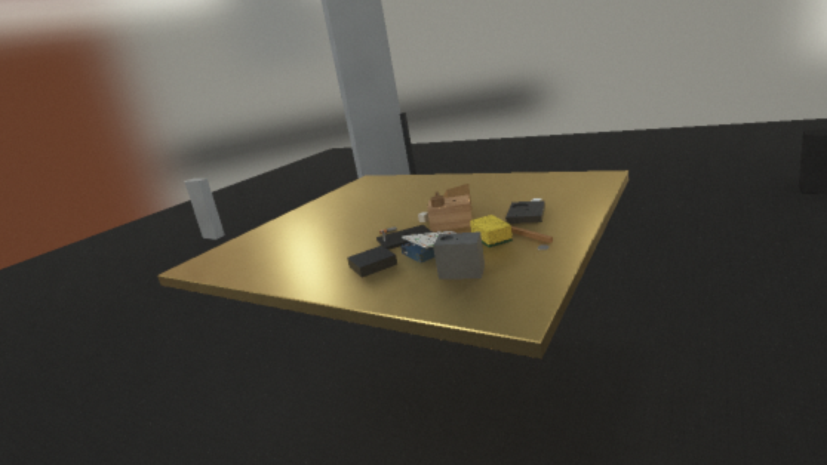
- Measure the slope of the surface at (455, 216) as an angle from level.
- 90°.
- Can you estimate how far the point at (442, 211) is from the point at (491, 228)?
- 16.8 centimeters.
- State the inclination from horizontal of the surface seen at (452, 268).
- 90°.
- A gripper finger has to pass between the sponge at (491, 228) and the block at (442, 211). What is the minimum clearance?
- 5.3 centimeters.
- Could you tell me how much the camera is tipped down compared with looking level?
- 20°.
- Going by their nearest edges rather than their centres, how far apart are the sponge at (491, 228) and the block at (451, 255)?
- 8.5 centimeters.
